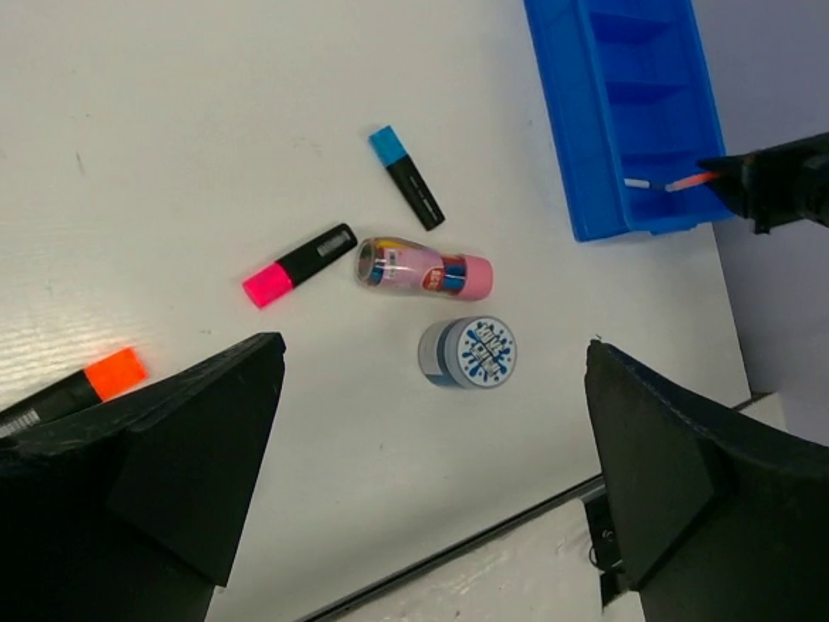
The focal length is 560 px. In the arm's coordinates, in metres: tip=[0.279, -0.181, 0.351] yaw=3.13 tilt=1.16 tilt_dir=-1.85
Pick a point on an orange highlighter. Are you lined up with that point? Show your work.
Orange highlighter: at (102, 381)
Going straight down, the gripper lands at: (223, 382)
Offset right in the image ≈ -0.081 m
Offset up in the image ≈ -0.002 m
Image right, in the arm's axes = (cos(yaw), sin(yaw)) = (cos(3.13), sin(3.13)) = (-1.000, 0.012)
Image up, in the arm's axes = (-sin(yaw), cos(yaw)) = (-0.012, -1.000)
Move = offset right × image right + offset up × image up = -0.081 × (-1.000, 0.012) + (-0.002) × (-0.012, -1.000) = (0.081, 0.001) m
Goal = tip + move = (0.279, -0.181) + (0.081, 0.001) = (0.360, -0.180) m
Length of the move = √(0.081² + 0.001²) = 0.081 m
Lined up (within 0.02 m)? 0.081 ≥ 0.02, so no
